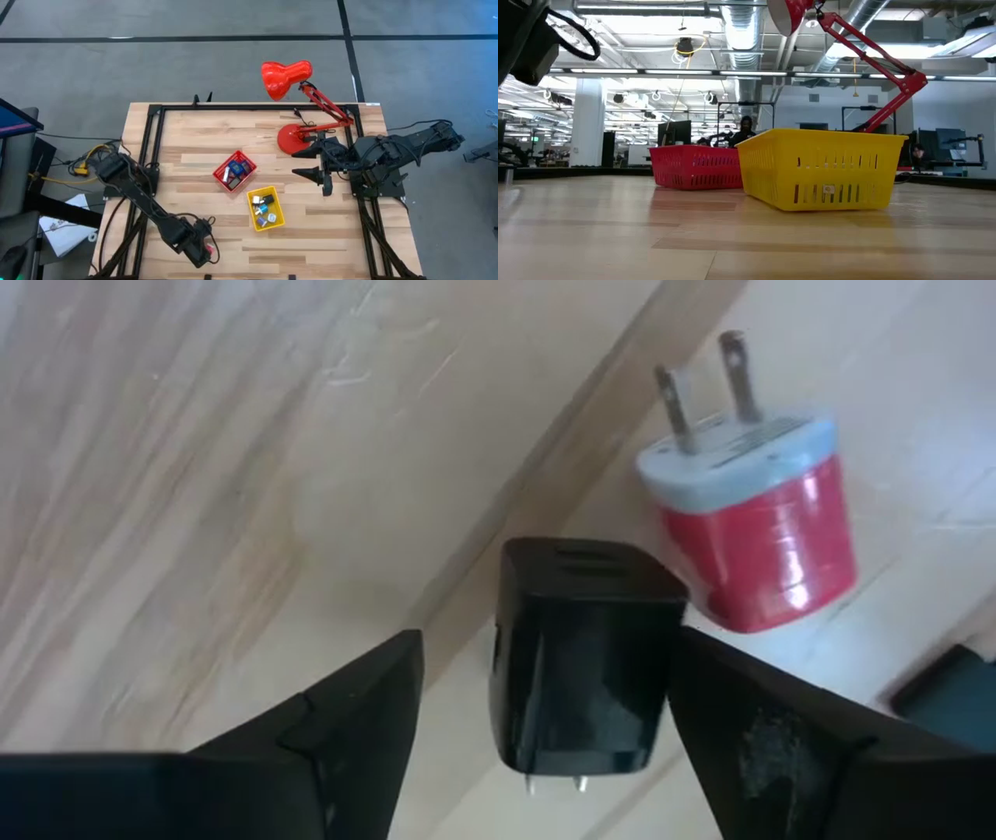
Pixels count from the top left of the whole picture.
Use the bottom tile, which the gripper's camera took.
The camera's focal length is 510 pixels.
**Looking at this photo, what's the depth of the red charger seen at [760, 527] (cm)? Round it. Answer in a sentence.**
Measured from the camera, the red charger seen at [760, 527] is 9 centimetres away.

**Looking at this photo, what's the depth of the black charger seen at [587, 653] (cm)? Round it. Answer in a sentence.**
Measured from the camera, the black charger seen at [587, 653] is 9 centimetres away.

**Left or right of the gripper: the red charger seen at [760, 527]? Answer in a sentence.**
To grasp the red charger seen at [760, 527], the jaws have to slide right.

